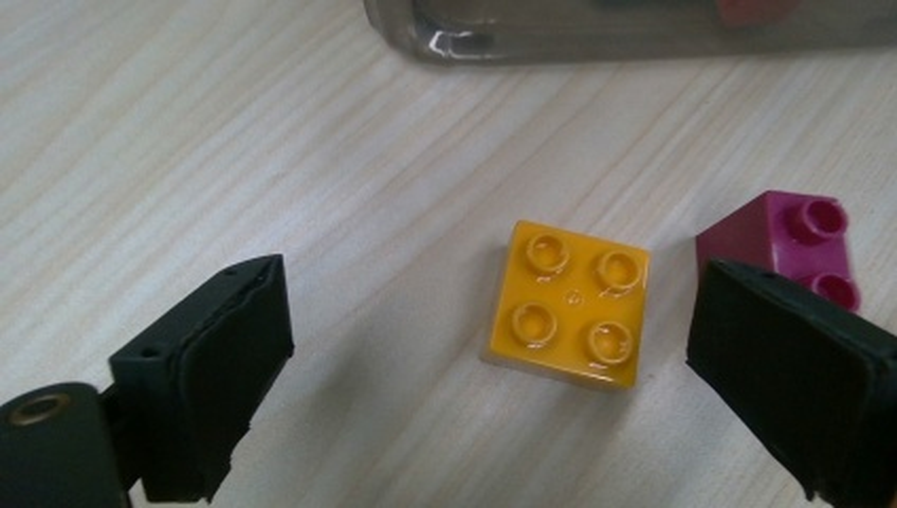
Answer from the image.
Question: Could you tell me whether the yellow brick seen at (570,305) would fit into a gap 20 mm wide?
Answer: no

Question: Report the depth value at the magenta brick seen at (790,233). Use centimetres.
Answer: Depth: 9.6 cm.

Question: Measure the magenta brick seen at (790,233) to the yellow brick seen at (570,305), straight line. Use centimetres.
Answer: It comes to 4.8 cm.

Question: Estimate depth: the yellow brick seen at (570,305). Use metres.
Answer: It's roughly 0.103 m from the lens.

